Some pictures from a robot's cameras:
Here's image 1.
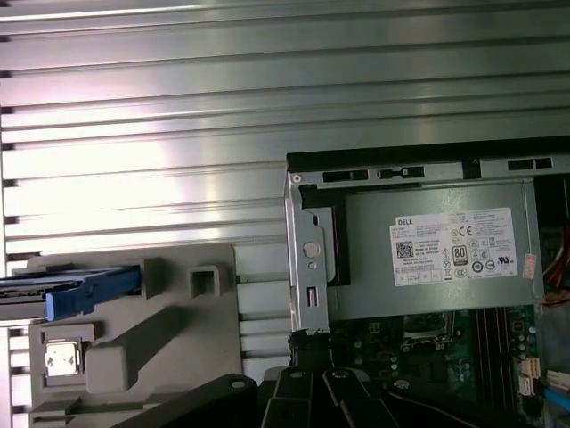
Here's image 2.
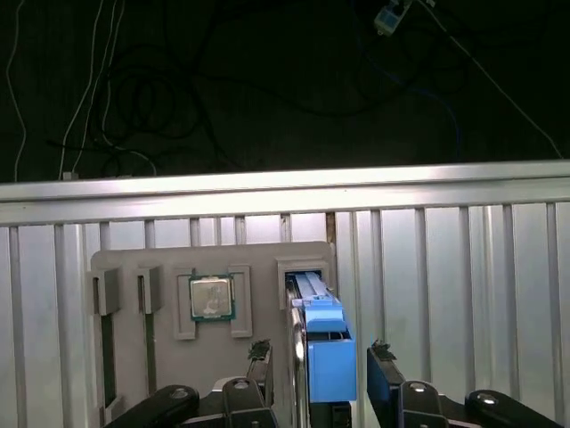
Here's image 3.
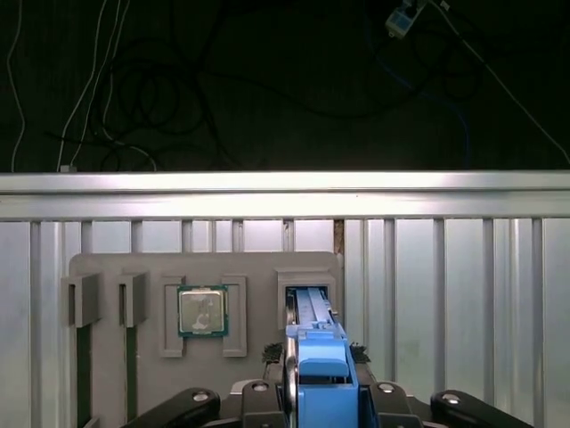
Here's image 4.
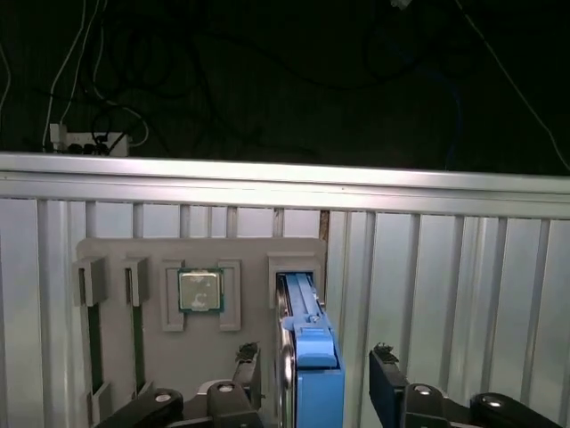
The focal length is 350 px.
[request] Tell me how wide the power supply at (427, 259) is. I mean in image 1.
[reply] Close to 3.1 inches.
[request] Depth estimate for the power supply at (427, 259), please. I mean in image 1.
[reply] Maybe 8.6 inches.
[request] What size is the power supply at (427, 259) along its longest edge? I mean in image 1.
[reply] I'd say 4.7 inches.
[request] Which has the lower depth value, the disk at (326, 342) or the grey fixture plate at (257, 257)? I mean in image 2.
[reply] the disk
